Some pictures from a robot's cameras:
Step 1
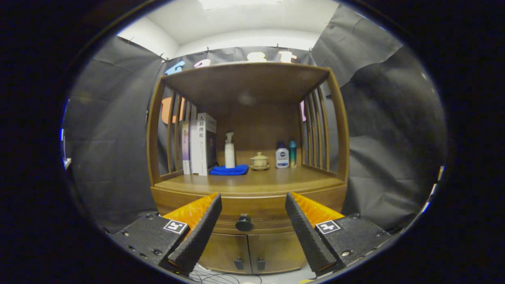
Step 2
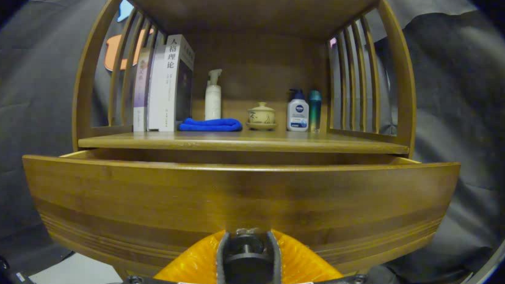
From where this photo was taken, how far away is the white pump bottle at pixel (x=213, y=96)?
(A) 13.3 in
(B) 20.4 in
B
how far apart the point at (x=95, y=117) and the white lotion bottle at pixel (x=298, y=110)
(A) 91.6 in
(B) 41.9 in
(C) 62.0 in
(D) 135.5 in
B
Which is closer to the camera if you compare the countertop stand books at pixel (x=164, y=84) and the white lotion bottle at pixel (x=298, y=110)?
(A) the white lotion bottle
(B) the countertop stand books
B
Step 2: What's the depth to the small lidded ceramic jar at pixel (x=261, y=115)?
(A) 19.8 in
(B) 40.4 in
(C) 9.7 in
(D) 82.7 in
A
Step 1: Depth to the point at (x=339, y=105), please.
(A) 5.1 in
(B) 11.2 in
B
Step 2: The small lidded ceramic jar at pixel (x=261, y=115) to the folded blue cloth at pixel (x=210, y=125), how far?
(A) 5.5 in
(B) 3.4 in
A
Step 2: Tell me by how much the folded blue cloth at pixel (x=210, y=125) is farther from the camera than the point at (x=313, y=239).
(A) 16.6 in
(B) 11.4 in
B
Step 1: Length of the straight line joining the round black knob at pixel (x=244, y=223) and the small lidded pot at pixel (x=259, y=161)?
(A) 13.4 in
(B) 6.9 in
A
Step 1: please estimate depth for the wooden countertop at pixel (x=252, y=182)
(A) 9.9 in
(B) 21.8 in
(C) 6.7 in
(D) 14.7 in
D
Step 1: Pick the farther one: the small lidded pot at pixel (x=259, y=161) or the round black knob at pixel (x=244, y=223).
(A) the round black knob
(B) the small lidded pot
B
